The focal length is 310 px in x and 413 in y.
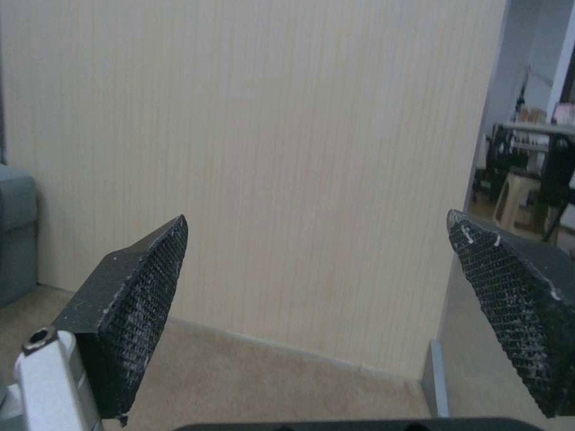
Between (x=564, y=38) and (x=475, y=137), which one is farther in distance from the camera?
(x=564, y=38)

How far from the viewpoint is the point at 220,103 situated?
77.2 centimetres

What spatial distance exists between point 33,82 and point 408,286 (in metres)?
1.07

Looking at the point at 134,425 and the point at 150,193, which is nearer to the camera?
the point at 134,425

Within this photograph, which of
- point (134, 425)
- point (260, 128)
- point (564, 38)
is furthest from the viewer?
point (564, 38)

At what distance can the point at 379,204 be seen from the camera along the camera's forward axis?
77.1cm

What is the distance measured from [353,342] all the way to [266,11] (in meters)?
0.67

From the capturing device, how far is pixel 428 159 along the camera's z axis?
2.424 feet

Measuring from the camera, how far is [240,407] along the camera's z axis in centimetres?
69.3

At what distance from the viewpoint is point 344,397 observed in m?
0.77

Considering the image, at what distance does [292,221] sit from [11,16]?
0.83 meters

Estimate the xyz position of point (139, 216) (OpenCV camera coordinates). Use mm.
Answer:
(-411, 3, 859)

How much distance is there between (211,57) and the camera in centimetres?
75.4

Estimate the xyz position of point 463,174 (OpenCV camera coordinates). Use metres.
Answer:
(0.426, -0.073, 0.739)

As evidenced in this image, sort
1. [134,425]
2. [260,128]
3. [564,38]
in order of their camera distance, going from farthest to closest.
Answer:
[564,38] > [260,128] > [134,425]

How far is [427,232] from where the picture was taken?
772mm

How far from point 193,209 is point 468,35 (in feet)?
2.41

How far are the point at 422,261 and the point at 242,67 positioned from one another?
57.8 centimetres

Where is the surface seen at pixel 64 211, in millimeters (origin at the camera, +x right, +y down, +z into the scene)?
(-643, -10, 886)

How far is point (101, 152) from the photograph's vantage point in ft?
2.74

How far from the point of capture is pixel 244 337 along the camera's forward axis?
2.944ft

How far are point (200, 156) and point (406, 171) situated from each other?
0.52 metres
